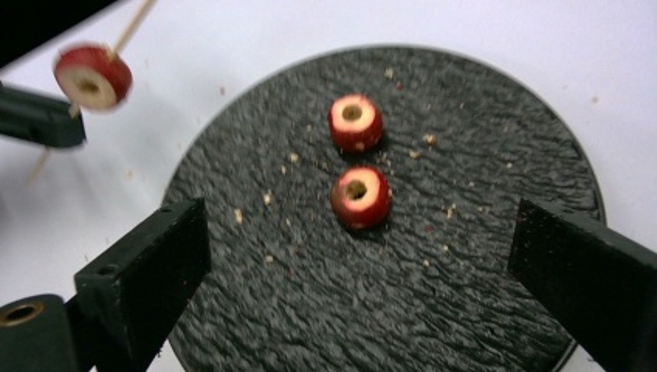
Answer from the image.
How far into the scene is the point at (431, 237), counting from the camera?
15.5 centimeters
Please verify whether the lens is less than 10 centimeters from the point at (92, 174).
No
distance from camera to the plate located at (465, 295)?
13.5 centimeters
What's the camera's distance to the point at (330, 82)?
21.4 centimeters
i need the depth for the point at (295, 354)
13.7 centimeters
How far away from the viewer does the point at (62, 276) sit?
20.6 centimeters
